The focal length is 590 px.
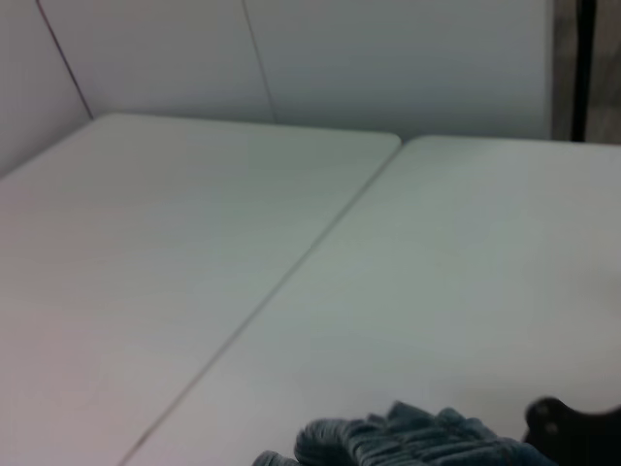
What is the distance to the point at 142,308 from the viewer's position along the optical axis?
0.62 meters

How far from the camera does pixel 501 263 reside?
0.55 m

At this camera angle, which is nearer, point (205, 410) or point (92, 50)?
point (205, 410)

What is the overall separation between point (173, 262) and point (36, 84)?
1.697 ft

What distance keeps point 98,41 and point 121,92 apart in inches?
3.63

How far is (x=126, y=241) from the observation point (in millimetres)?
744

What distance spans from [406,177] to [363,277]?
179mm

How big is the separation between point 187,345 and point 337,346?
0.15 meters

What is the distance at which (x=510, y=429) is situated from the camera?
1.349 feet

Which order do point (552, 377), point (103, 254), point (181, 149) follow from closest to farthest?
1. point (552, 377)
2. point (103, 254)
3. point (181, 149)

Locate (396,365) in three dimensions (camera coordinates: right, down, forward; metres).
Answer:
(0.074, 0.105, 0.481)

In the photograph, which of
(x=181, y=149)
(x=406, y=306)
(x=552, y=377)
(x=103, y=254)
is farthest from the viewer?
(x=181, y=149)

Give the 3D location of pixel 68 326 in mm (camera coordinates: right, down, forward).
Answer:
(-250, 96, 631)

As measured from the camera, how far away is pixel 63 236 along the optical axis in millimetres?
792

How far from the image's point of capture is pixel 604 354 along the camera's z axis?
0.44 metres

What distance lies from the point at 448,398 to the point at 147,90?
770 millimetres

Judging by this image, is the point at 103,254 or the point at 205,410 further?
the point at 103,254

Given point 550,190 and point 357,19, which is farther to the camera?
point 357,19

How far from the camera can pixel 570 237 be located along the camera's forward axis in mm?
549

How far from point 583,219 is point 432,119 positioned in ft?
0.93

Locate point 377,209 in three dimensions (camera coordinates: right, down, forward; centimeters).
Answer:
(8.2, -3.0, 66.4)

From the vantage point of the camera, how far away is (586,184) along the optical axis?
60.5 centimetres

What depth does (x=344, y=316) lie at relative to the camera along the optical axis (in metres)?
0.54
